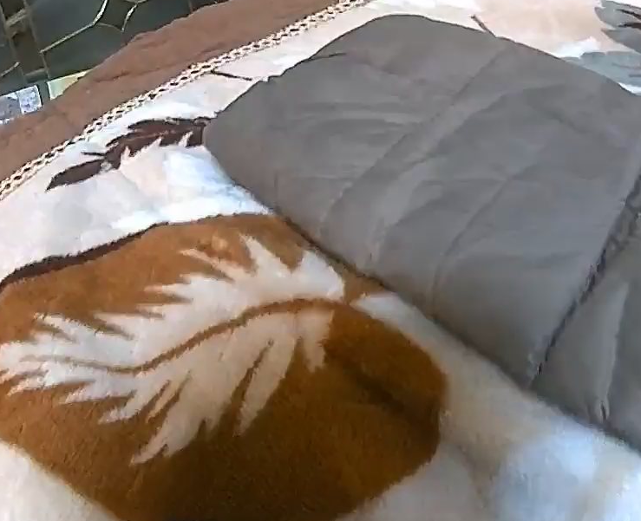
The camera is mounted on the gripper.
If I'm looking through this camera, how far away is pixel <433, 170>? 15.8cm.
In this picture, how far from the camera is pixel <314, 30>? 30.0cm.
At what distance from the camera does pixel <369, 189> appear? 15.8cm.
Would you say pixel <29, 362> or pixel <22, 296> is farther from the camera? Pixel <22, 296>.
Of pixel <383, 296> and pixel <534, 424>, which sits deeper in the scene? Pixel <383, 296>.
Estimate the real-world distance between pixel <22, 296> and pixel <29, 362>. 3.2cm.
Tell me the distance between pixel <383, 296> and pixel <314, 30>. 21.9cm.
